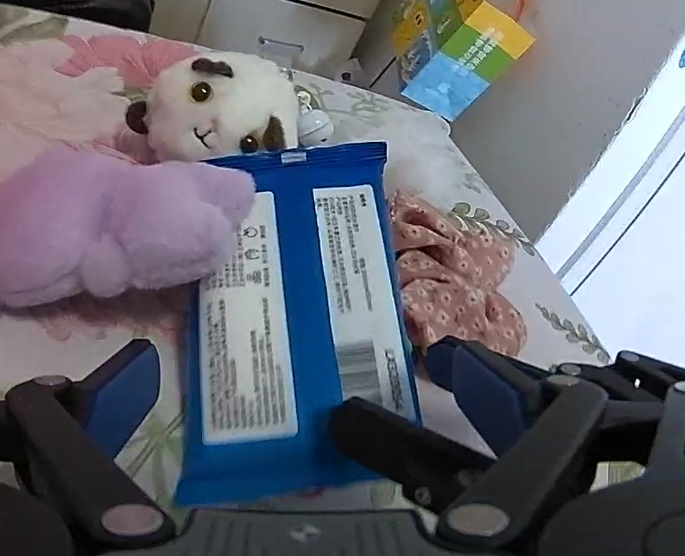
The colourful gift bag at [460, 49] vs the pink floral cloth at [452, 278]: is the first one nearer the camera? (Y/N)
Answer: N.
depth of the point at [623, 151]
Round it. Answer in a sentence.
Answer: That's 69 centimetres.
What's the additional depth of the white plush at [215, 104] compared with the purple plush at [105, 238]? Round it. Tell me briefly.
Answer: Looks like 8 centimetres.
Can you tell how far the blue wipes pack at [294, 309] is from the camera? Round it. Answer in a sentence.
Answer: The camera is 19 centimetres from the blue wipes pack at [294, 309].
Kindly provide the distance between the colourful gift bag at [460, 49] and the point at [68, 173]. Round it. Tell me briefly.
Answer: ~72 centimetres
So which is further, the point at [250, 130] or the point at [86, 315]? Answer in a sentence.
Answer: The more distant is the point at [250, 130].
